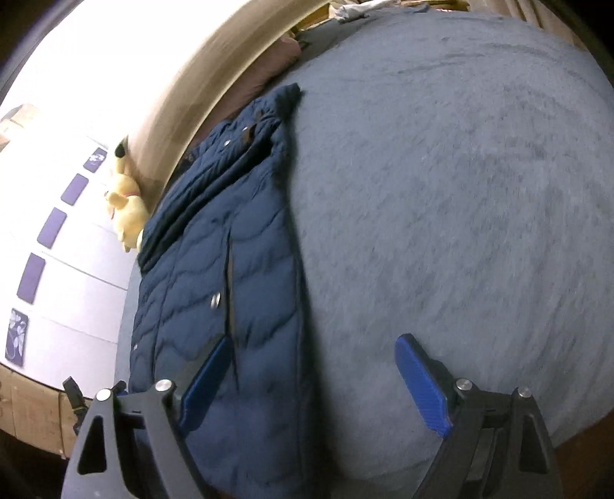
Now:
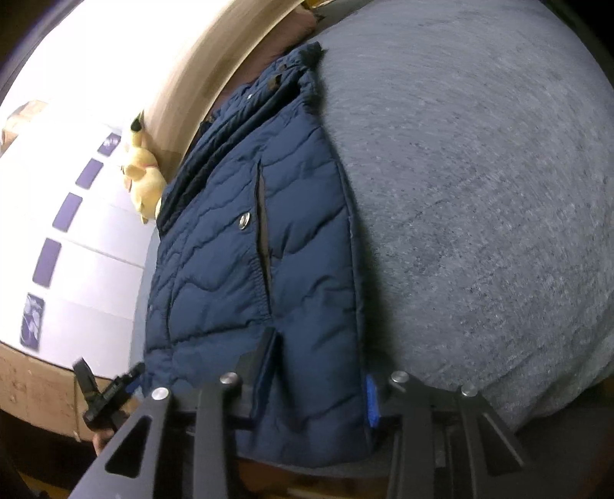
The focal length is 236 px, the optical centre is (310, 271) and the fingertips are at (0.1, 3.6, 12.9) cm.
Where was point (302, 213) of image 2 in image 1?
[262, 311]
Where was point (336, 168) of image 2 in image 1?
[294, 264]
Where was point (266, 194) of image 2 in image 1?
[234, 278]
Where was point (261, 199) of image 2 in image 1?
[229, 281]
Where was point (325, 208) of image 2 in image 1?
[279, 312]
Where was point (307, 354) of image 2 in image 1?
[263, 439]
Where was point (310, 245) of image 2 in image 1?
[267, 346]
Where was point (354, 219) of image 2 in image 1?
[303, 327]
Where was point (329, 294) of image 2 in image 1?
[279, 397]
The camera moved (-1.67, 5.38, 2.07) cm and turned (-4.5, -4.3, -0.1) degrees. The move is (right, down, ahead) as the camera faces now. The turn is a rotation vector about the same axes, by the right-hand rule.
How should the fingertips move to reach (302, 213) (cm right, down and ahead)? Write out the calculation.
Same point in image 1: (262, 311)
Lens distortion: small
With the camera's turn undone = (262, 311) rotated by (4.5, 4.3, 0.1) degrees = (281, 292)
Shift in y = 292 − 213 = 79 px
Pixels from centre = 292 − 271 = 21 px
Depth = (focal length × move down − pixels from centre × move ahead) / shift = (236 × 5.38 − 21 × 2.07) / 79 = (1269.68 − 43.47) / 79 = 1226.21 / 79 = 15.5 cm
Right of the camera = (x − centre x) × depth / focal length = (302 − 310) × 15.5 / 236 = -0.5 cm
Down from the camera = (y − centre y) × depth / focal length = (213 − 271) × 15.5 / 236 = -3.8 cm
Offset = (right, down, depth) − fingertips = (-0.5, -3.8, 15.5) − (0.1, 3.6, 12.9) = (-0.6, -7.4, 2.6) cm
Would closing now pinch that exact spot? no
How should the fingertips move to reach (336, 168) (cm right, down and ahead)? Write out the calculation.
Same point in image 1: (294, 264)
Lens distortion: too large to triangulate
Depth by eye ≈ 15.3 cm
Right of the camera ≈ 1.8 cm
Down from the camera ≈ -7.2 cm
Offset = (right, down, depth) − fingertips = (1.8, -7.2, 15.3) − (0.1, 3.6, 12.9) = (1.7, -10.8, 2.4) cm
Would closing now pinch that exact spot? no
